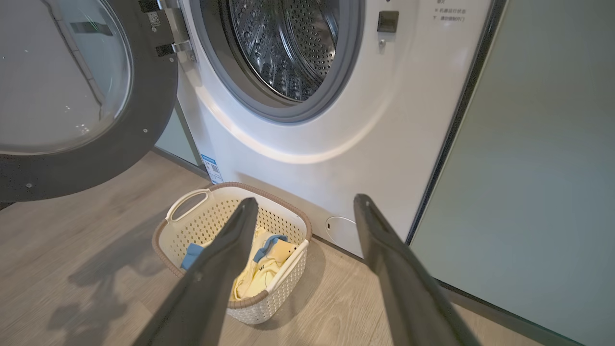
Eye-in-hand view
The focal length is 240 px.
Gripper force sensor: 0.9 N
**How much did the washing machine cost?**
I can't tell its price from the photo.

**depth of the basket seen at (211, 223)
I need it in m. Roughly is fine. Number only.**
0.58

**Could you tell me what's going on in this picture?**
A gripper is reaching toward a basket of laundry on a wood-look floor, in front of a white front-loading washing machine with its door open.

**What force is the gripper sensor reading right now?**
The gripper force sensor reads 0.9 N.

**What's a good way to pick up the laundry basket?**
Grip it firmly by its handle or rim and keep it level so the clothes don't fall out.

